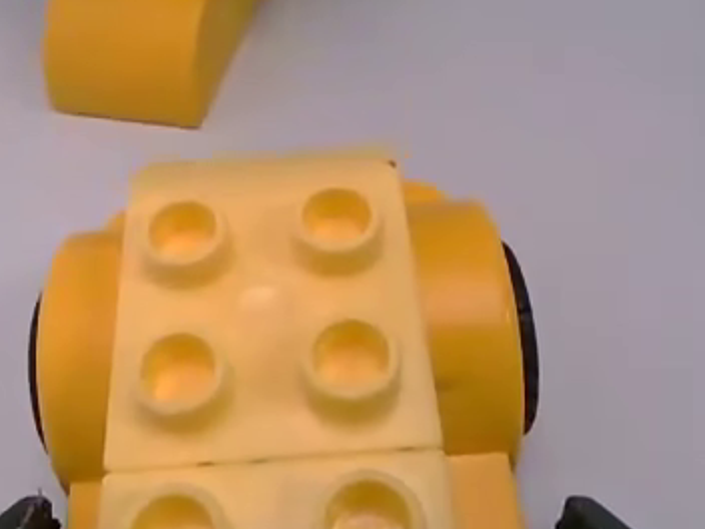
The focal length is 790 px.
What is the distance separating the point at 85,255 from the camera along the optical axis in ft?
0.297

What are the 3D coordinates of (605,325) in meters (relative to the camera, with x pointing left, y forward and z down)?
(-0.039, 0.125, 0.010)

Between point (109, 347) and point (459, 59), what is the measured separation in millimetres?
103

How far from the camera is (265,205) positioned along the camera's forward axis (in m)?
0.086

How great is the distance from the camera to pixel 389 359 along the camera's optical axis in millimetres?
74

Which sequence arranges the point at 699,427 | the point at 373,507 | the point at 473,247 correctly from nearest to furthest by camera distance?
the point at 373,507 < the point at 473,247 < the point at 699,427

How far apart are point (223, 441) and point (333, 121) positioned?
0.093 m

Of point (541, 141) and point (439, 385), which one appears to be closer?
point (439, 385)

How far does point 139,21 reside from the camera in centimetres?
14.5

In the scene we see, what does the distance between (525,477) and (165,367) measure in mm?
59

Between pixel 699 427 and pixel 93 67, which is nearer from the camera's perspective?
pixel 699 427

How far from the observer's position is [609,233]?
135 mm

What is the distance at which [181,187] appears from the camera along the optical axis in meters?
0.088

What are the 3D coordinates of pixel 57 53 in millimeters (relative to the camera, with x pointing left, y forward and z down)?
(58, 149, -42)

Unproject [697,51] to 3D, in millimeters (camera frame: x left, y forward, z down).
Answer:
(-68, 159, -42)

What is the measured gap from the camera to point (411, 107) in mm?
154

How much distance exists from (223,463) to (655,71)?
125mm

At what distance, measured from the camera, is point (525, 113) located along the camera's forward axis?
0.496 ft

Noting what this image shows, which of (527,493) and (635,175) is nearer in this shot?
(527,493)

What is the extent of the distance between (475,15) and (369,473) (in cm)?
12.6

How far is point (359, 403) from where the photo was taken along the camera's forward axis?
2.83 inches

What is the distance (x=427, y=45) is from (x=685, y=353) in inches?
3.16

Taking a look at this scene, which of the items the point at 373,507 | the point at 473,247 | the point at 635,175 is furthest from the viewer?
the point at 635,175
